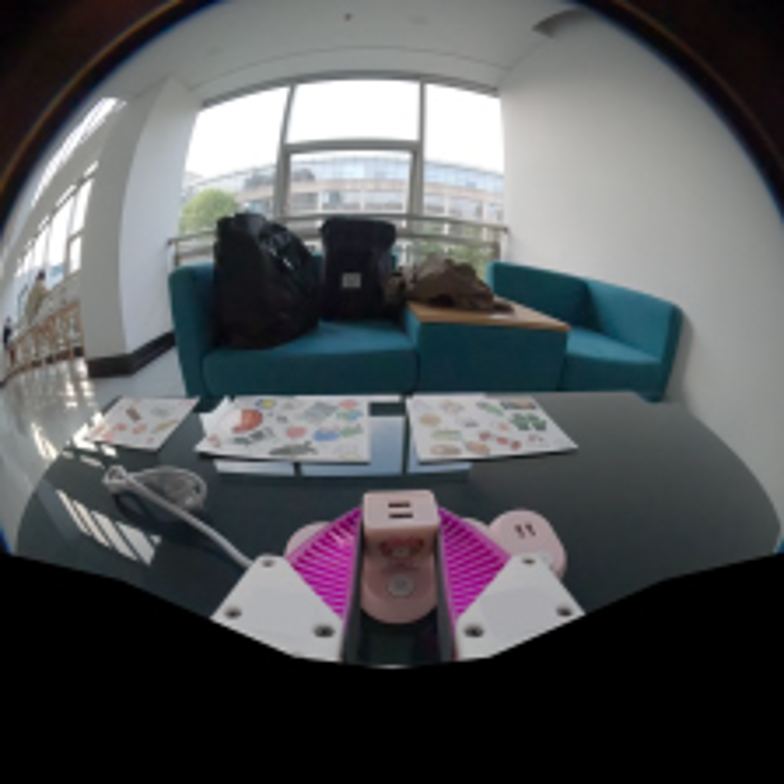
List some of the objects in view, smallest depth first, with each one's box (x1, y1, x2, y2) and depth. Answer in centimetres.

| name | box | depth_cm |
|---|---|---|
| white cable | [105, 466, 206, 511] | 21.0 |
| sticker sheet | [196, 396, 371, 462] | 37.0 |
| sticker sheet | [406, 396, 578, 462] | 37.9 |
| black bag | [214, 214, 318, 350] | 71.9 |
| teal sofa | [168, 262, 567, 396] | 76.5 |
| brown jacket | [388, 252, 511, 312] | 81.4 |
| black bag | [322, 217, 396, 318] | 108.7 |
| teal sofa | [486, 262, 682, 402] | 115.2 |

